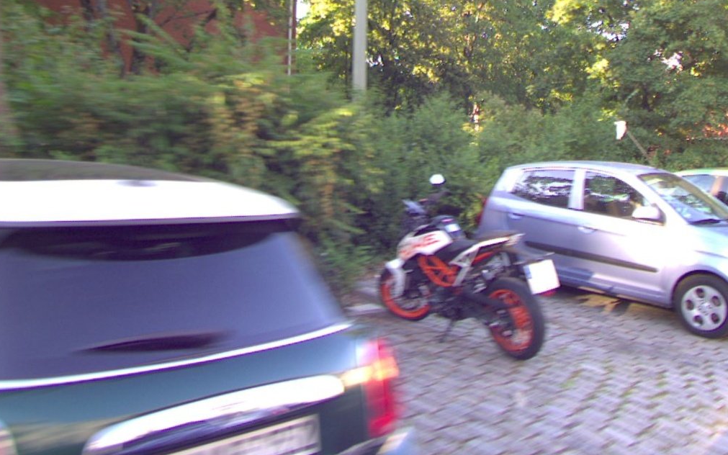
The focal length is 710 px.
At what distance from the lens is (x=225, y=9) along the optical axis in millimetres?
6985

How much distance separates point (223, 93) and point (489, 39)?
25361mm

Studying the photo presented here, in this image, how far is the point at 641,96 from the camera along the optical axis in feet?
53.1

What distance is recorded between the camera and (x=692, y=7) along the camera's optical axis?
583 inches

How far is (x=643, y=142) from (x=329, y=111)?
10086 millimetres

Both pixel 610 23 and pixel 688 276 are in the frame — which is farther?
pixel 610 23

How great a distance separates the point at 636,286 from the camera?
281 inches

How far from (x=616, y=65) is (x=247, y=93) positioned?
42.4ft

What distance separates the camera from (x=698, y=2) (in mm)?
14598

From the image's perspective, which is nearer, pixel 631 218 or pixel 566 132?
pixel 631 218

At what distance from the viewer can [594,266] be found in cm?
747

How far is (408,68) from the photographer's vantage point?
89.4 ft

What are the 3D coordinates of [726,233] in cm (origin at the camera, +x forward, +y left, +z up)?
(653, -326, -4)

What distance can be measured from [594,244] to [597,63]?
443 inches

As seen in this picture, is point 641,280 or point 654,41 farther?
point 654,41

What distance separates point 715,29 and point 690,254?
9690 mm

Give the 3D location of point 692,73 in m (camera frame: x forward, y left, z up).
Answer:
(15.00, -6.91, 3.13)

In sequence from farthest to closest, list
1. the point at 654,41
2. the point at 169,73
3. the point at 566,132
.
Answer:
the point at 654,41
the point at 566,132
the point at 169,73

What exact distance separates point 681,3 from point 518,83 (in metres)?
19.6

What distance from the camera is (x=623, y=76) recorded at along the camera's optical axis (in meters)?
16.1

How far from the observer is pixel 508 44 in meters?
29.3

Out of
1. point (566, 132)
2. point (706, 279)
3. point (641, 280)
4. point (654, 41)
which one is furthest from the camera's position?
point (654, 41)

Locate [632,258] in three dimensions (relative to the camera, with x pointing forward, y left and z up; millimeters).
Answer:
(7130, -2637, -280)
